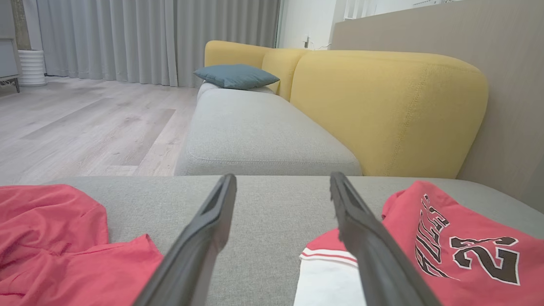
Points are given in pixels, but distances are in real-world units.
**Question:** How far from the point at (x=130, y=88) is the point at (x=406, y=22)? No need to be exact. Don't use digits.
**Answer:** Three hundred four centimetres.

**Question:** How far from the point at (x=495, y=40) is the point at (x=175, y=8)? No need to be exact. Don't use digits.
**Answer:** Three hundred fifty-two centimetres.

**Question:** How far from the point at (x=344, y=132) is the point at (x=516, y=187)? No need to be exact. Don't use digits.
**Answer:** Fifty-five centimetres.

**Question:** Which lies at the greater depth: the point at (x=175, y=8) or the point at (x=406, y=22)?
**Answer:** The point at (x=175, y=8).

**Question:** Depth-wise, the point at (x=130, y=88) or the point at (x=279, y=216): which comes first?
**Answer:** The point at (x=279, y=216).

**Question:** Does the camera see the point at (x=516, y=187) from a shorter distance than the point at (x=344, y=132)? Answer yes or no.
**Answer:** Yes.

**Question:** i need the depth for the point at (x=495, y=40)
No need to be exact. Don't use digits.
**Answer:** Sixty-nine centimetres.

